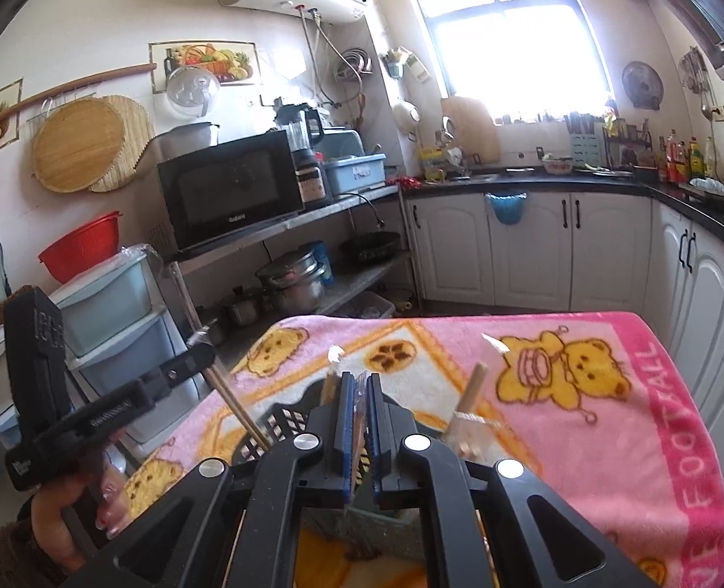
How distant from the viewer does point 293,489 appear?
59 millimetres

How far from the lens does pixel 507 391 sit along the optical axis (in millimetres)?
360

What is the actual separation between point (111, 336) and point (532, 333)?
36.94 inches

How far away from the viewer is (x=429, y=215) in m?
1.494

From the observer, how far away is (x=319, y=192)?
108.5 cm

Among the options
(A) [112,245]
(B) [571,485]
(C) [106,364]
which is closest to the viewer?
(B) [571,485]

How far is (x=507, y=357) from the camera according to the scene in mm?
425

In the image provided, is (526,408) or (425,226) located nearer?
(526,408)

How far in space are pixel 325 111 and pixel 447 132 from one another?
0.715m

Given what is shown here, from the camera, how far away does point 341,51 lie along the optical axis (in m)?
1.446

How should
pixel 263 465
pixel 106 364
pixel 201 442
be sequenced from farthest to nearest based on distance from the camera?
1. pixel 106 364
2. pixel 201 442
3. pixel 263 465

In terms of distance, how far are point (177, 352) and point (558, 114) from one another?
2182 mm

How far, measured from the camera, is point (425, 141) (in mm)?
1811

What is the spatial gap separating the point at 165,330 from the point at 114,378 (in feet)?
0.681

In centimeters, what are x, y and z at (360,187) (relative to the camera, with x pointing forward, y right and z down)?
(135.0, -0.6, -49.5)

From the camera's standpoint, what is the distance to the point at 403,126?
165.8 cm

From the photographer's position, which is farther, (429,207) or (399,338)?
(429,207)

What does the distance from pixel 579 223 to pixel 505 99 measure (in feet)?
3.348

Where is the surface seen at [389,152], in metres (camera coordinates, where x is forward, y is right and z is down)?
(1.719, 0.170, -0.872)

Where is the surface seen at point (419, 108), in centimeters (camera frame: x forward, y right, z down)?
(173.2, 38.3, -125.0)

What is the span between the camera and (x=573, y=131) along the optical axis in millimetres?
1241

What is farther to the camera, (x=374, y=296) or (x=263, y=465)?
(x=374, y=296)
